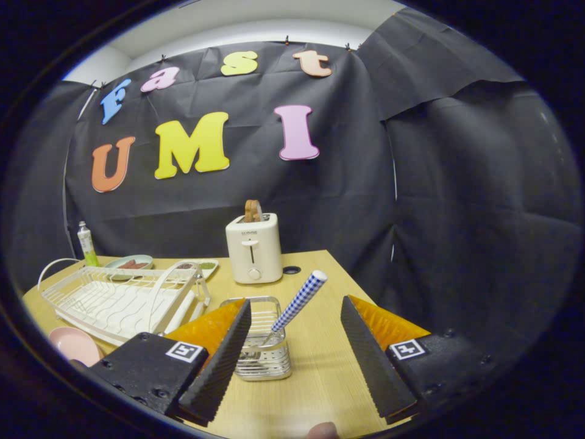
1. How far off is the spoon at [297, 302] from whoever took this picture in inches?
5.9
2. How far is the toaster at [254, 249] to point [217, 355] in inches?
14.5
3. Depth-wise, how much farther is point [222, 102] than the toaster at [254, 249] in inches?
10.3
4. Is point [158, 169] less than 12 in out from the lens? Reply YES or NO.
NO
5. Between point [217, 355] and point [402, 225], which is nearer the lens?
point [217, 355]
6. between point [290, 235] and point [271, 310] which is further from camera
point [290, 235]
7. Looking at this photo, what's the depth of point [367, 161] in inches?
31.3
